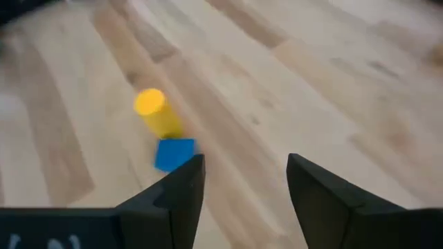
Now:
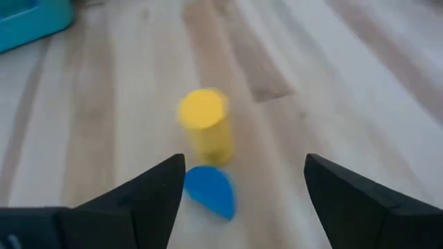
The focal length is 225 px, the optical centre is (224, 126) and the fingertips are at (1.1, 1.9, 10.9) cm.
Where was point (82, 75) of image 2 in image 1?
[24, 83]
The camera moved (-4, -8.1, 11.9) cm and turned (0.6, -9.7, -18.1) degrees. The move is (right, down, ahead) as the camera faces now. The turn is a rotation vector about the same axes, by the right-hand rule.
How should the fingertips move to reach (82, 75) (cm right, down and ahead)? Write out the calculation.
In image 1: (24, 83)
Lens distortion: small
Corrected for the turn = (24, 83) rotated by (-0.6, 9.7, 18.1) degrees = (103, 43)
Parallax in y = 43 - 75 = -32 px
Pixels from centre = 43 - 126 = -83 px
Depth = (focal length × move down - pixels from centre × move ahead) / parallax = (225 × (-8.1) - (-83) × 11.9) / (-32) = (-1822.5 - (-987.7)) / (-32) = -834.8 / (-32) = 26.1 cm
Right of the camera = (x - centre x) × depth / focal length = (82 - 224) × 26.1 / 225 = -16.5 cm
Down from the camera = (y - centre y) × depth / focal length = (75 - 126) × 26.1 / 225 = -5.9 cm
Offset = (right, down, depth) - fingertips = (-16.5, -5.9, 26.1) - (1.1, 1.9, 10.9) = (-17.6, -7.8, 15.2) cm
Between the fingers? no
